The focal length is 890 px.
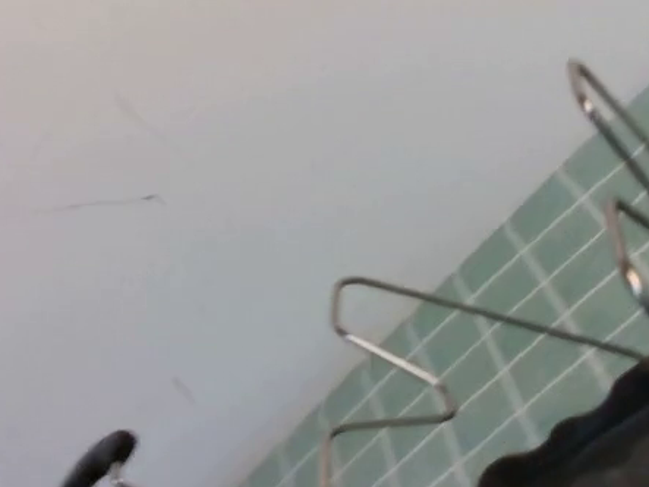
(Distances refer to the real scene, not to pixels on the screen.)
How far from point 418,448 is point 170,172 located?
23.7 cm

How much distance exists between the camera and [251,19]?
1.787 ft

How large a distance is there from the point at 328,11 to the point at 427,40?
64 mm

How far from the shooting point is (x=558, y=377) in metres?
0.469

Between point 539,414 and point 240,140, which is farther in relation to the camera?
point 240,140

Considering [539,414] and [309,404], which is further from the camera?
[309,404]

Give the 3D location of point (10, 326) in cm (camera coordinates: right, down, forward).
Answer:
(-22.2, 5.9, 62.6)

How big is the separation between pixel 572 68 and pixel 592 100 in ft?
0.089

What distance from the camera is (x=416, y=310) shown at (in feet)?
2.068

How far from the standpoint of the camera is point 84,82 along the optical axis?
550 mm

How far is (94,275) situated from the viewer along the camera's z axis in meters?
0.614

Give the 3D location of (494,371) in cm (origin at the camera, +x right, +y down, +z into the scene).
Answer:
(9.9, 7.5, 51.7)

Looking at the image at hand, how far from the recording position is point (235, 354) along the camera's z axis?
655 mm

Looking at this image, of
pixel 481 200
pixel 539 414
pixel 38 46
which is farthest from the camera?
pixel 481 200

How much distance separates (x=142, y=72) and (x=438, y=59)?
18.4 cm

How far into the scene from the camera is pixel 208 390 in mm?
669

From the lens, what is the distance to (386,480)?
53.5 centimetres

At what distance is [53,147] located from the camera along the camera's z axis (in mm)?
566

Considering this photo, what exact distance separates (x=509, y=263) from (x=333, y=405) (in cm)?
16.8

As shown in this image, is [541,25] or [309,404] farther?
[309,404]

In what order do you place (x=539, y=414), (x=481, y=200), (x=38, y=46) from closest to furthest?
(x=539, y=414) → (x=38, y=46) → (x=481, y=200)

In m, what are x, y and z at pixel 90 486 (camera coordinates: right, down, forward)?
(-0.132, 0.137, 0.494)

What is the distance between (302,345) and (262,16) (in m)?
0.240
